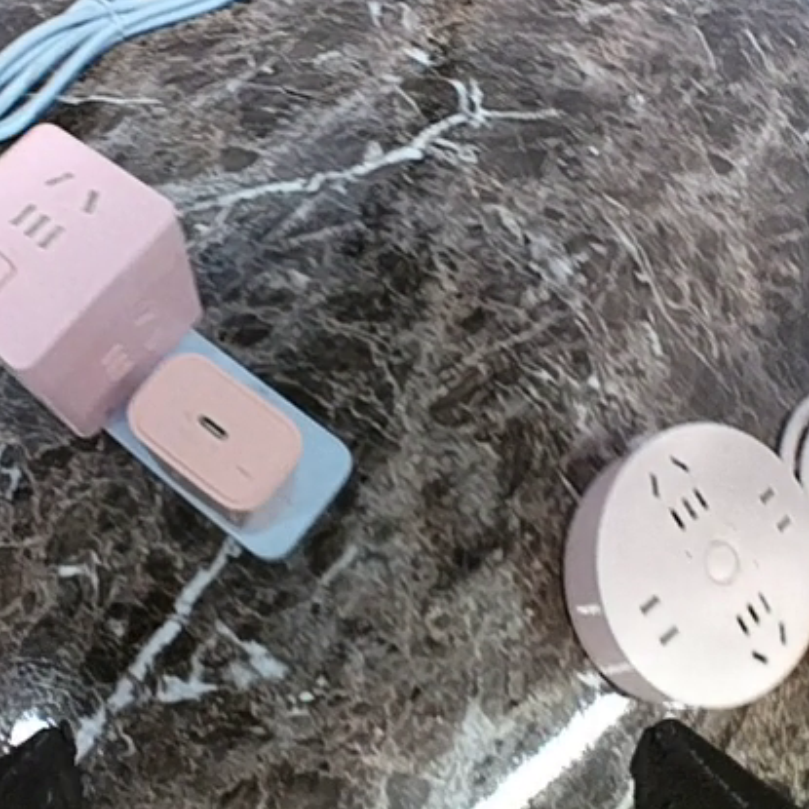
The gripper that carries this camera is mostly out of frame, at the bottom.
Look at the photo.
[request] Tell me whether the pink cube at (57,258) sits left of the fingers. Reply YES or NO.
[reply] YES
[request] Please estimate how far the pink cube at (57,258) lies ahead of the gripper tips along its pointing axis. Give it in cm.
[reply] 9.6 cm
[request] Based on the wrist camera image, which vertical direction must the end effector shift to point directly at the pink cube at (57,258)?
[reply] Up
